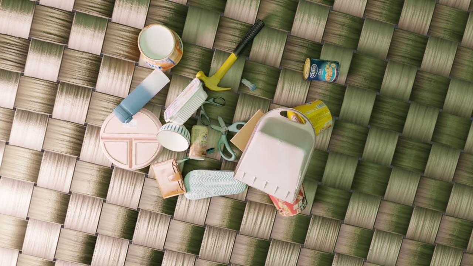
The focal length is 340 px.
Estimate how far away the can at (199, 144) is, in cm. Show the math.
Edge pixels: (200, 125), (197, 159)
Actual size across the line of sight ≈ 12.1 cm
Size in the image = √((200 − 197)² + (159 − 125)²) = 34 px
Distance from the camera = focal length × actual size ÷ size in the image = 340 × 12.1 ÷ 34 = 121.0 cm
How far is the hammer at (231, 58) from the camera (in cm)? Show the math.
Edge pixels: (198, 79), (263, 22)
Actual size across the line of sight ≈ 30.5 cm
Size in the image = √((263 − 198)² + (79 − 22)²) = 86 px
Distance from the camera = focal length × actual size ÷ size in the image = 340 × 30.5 ÷ 86 = 120.6 cm
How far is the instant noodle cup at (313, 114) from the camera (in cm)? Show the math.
Edge pixels: (293, 121), (324, 102)
Actual size across the line of sight ≈ 12.4 cm
Size in the image = √((324 − 293)² + (121 − 102)²) = 36 px
Distance from the camera = focal length × actual size ÷ size in the image = 340 × 12.4 ÷ 36 = 117.1 cm
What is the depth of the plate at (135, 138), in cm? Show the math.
Edge pixels: (100, 146), (162, 146)
Actual size across the line of sight ≈ 21.9 cm
Size in the image = 162 − 100 = 62 px
Distance from the camera = focal length × actual size ÷ size in the image = 340 × 21.9 ÷ 62 = 120.1 cm
